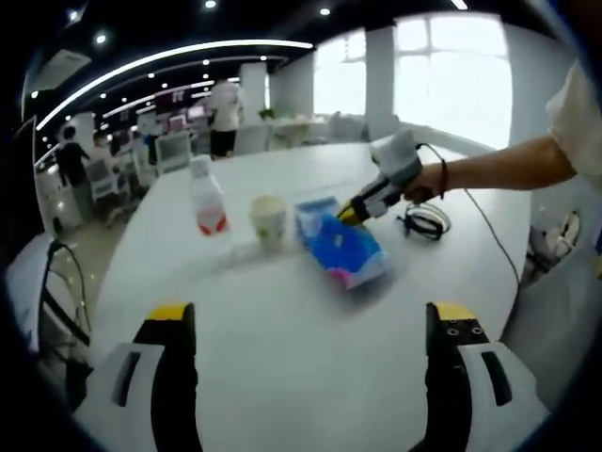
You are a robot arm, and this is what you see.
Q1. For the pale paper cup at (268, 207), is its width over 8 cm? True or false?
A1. false

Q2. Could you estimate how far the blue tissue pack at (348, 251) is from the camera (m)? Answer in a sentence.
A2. Seen from the camera, the blue tissue pack at (348, 251) lies at a depth of 0.276 m.

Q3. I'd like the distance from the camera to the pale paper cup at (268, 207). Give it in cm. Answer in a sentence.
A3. The camera is separated from the pale paper cup at (268, 207) by 33.7 cm.

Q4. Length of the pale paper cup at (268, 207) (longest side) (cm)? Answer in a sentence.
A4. End to end, the pale paper cup at (268, 207) spans about 9.3 cm.

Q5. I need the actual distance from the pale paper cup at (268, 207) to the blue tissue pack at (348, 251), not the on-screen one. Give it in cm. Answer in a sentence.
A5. As the crow flies, the pale paper cup at (268, 207) to the blue tissue pack at (348, 251) is 15.4 cm.

